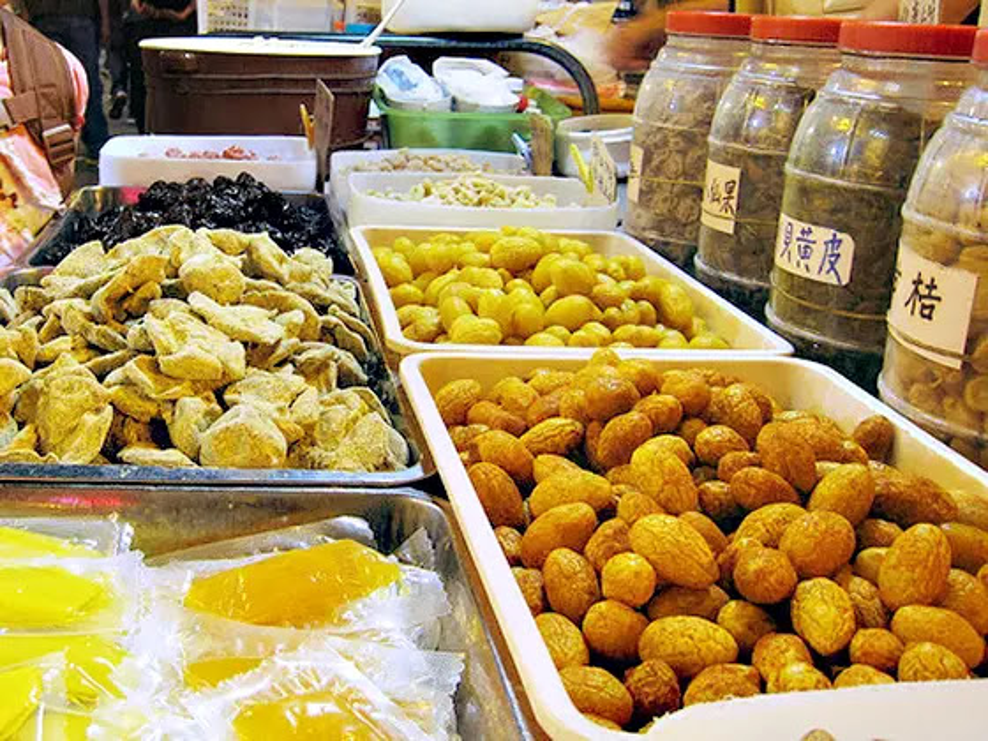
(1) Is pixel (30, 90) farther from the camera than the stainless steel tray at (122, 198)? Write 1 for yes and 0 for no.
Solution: 1
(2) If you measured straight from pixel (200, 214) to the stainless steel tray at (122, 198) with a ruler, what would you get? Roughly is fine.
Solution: Approximately 7 inches.
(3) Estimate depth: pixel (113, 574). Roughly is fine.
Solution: Approximately 33 inches.
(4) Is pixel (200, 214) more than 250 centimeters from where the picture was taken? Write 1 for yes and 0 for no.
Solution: 0
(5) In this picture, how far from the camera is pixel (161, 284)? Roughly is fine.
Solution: Approximately 43 inches.
